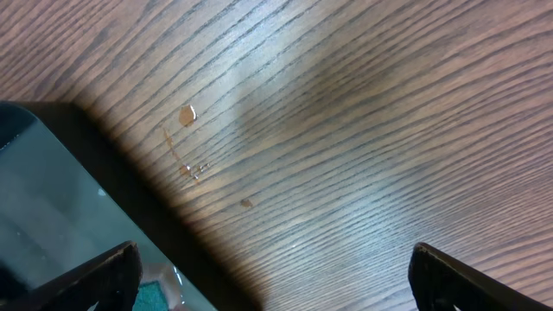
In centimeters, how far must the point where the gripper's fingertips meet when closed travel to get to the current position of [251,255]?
14.9

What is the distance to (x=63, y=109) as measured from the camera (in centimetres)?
18.6

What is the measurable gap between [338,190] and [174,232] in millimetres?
128

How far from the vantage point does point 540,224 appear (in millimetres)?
204

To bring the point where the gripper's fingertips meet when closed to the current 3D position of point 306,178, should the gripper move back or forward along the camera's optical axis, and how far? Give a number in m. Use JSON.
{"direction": "forward", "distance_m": 0.112}

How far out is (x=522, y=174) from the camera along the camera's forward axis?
19.3 centimetres

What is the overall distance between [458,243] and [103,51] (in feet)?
0.964

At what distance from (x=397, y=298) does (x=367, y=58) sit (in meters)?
0.200

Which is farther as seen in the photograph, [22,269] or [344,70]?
[22,269]

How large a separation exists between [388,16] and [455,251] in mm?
183

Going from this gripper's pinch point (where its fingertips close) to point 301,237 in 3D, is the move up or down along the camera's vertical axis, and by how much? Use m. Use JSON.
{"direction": "down", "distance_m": 0.031}

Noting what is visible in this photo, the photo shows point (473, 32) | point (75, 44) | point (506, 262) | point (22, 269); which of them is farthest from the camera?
point (22, 269)

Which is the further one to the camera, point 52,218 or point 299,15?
point 52,218

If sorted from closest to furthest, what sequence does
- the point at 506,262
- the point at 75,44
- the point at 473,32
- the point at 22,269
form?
the point at 473,32
the point at 75,44
the point at 506,262
the point at 22,269

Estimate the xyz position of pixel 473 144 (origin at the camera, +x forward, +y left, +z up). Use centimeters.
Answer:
(18.9, -13.5, 0.7)

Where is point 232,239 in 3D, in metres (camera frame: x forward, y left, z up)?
(0.230, 0.034, -0.070)

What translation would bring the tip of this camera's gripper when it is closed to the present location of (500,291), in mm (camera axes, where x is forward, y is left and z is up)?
(-33, -50, 4)

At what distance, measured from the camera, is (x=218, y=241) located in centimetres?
23.2

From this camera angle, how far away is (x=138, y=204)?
19.7 centimetres

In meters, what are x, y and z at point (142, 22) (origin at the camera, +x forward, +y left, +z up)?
(0.179, 0.085, 0.085)

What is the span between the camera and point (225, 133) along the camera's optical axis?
0.200 meters

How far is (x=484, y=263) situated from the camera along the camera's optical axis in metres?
0.220

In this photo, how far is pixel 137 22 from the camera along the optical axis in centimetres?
17.9

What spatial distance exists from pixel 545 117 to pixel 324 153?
14.3cm

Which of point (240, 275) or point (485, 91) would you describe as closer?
point (485, 91)

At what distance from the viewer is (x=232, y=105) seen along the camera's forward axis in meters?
0.193

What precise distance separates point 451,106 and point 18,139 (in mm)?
312
